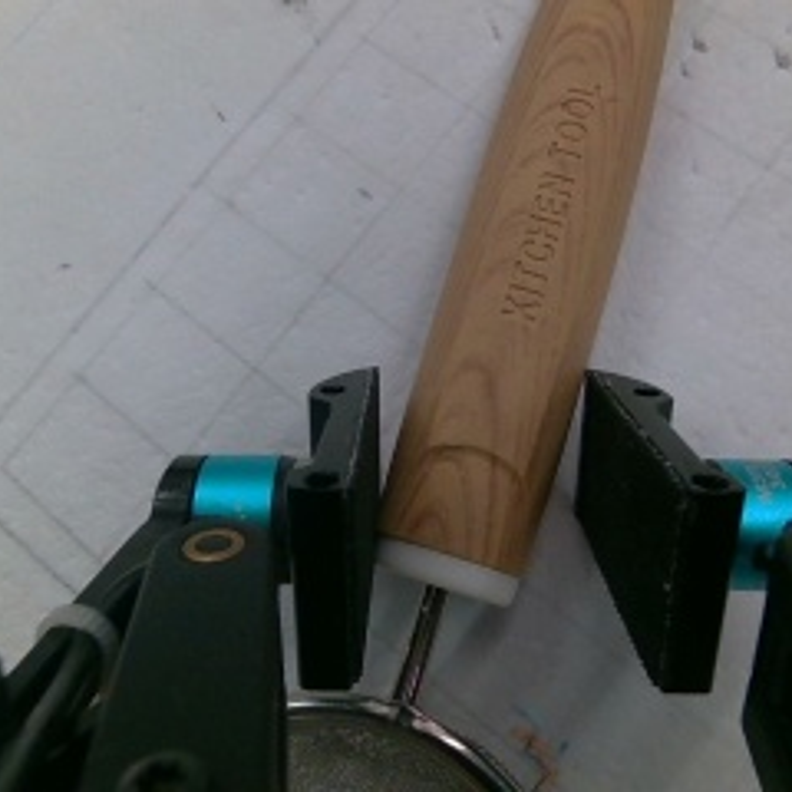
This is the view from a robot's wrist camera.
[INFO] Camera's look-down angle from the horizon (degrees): 76
